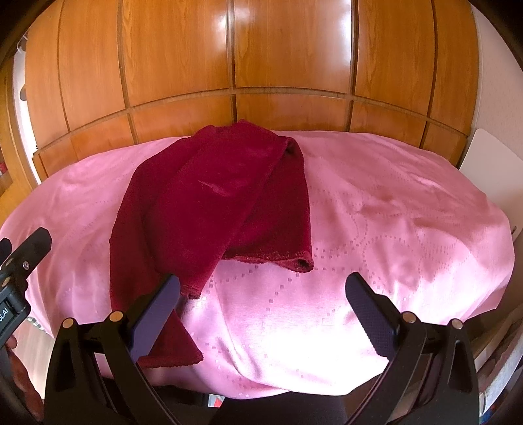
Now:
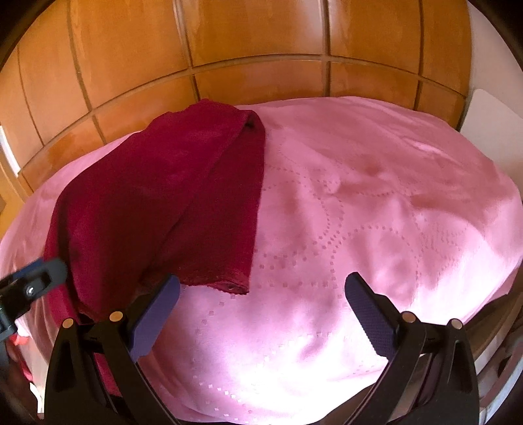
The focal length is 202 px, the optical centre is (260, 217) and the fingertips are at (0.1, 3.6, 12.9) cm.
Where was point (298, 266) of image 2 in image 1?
[341, 257]
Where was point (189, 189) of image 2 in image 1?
[251, 194]
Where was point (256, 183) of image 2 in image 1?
[305, 197]
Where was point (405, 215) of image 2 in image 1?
[410, 231]
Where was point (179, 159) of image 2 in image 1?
[239, 169]
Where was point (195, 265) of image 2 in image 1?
[274, 248]
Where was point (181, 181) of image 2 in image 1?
[245, 187]
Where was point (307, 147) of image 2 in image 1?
[337, 176]
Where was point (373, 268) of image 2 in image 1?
[389, 263]
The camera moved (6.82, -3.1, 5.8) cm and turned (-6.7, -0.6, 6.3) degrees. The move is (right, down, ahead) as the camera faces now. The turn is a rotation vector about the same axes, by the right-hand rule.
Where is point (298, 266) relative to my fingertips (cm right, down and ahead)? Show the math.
Same point in image 1: (341, 257)
Lens distortion: too large to triangulate
Depth by eye ~ 16.5 cm
Right of the camera ~ 3.2 cm
Down from the camera ~ 4.2 cm
Offset = (right, down, depth) - fingertips = (3.2, 4.2, 16.5) - (0.1, 3.6, 12.9) = (3.1, 0.6, 3.6) cm
Between the fingers? no
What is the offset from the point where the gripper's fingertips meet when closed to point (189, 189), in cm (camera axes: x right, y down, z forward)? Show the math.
Same point in image 1: (251, 194)
Lens distortion: small
Corrected for the turn = (251, 194) rotated by (6.7, 0.6, -6.3) degrees = (249, 171)
Disparity in x = 249 - 189 = 60 px
Pixels from centre = 249 - 260 = -11 px
Depth = (focal length * move right - pixels from centre * move ahead) / disparity = (202 * 6.82 - (-11) * 5.8) / 60 = (1377.64 - (-63.8)) / 60 = 1441.44 / 60 = 24.0 cm
Right of the camera ~ -8.9 cm
Down from the camera ~ -3.5 cm
Offset = (right, down, depth) - fingertips = (-8.9, -3.5, 24.0) - (0.1, 3.6, 12.9) = (-9.0, -7.1, 11.1) cm
Between the fingers? no
